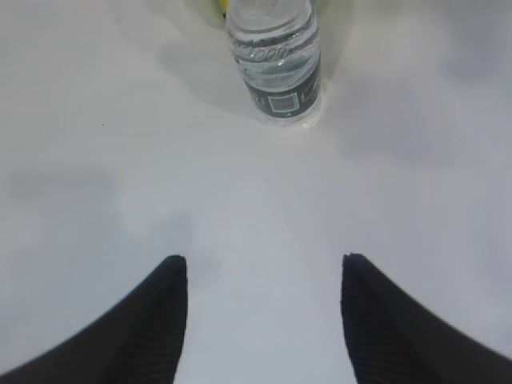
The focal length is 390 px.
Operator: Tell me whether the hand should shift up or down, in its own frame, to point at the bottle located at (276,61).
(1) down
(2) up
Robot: 2
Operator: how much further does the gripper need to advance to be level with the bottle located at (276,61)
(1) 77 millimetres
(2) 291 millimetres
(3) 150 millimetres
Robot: 3
